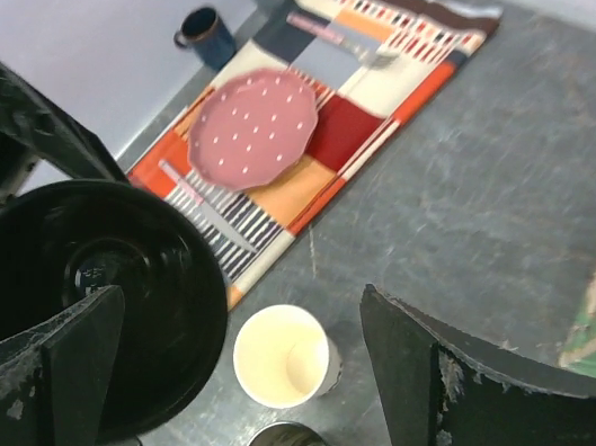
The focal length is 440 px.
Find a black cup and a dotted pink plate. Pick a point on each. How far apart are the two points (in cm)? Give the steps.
Black cup: pixel (203, 33), depth ≈ 67.3 cm
Dotted pink plate: pixel (251, 131), depth ≈ 61.9 cm
Offset across the image ≈ 18.0 cm
Depth offset = 67.3 - 61.9 = 5.4 cm
Distance = √(offset across the image² + depth offset²) = √(18.0² + 5.4²) = 18.8 cm
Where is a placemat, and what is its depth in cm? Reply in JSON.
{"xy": [434, 33], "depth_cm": 56.0}
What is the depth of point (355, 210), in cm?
52.3
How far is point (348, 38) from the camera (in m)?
0.614
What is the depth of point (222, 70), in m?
0.694
